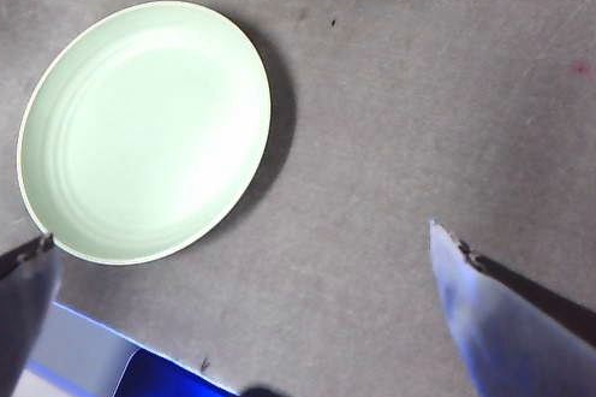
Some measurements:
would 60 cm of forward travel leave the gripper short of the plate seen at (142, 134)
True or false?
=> false
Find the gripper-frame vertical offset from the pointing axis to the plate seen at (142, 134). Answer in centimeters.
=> It's 6.4 cm down.
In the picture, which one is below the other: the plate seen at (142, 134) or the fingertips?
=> In the picture, the fingertips are below the plate seen at (142, 134).
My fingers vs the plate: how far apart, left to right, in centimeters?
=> Maybe 7.8 cm to the left.
